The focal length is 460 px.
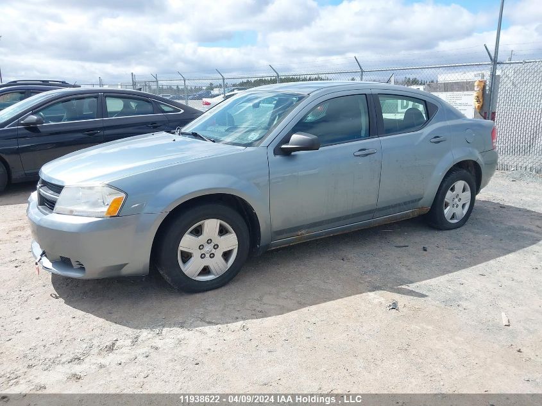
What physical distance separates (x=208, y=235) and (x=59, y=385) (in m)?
1.50

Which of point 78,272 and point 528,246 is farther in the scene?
point 528,246

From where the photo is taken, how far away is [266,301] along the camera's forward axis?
3732 mm

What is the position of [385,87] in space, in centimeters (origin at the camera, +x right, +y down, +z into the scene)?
(123, -123, 496)

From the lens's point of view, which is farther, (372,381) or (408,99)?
(408,99)

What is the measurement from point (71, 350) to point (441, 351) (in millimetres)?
2433

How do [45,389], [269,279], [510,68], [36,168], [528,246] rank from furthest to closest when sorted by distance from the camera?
[510,68]
[36,168]
[528,246]
[269,279]
[45,389]

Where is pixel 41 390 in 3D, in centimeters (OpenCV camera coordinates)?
(-132, 108, 268)

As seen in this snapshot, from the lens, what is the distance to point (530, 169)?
8727 mm

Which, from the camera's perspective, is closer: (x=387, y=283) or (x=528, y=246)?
(x=387, y=283)

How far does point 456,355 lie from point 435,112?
10.0 feet

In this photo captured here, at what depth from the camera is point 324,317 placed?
3465mm

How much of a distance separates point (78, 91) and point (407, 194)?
548cm

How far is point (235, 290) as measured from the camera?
3.93m

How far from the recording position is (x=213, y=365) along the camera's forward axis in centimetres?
290

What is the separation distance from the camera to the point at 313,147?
3.92 metres

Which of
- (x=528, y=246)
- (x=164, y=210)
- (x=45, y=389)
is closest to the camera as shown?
(x=45, y=389)

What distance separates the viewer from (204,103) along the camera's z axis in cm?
1648

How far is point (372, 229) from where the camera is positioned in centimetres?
548

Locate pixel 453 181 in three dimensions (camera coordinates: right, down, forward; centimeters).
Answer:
(206, -24, 527)

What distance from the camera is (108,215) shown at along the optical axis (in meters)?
3.36

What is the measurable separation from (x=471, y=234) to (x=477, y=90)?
5023 mm

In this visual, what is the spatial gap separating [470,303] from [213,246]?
2.11 m
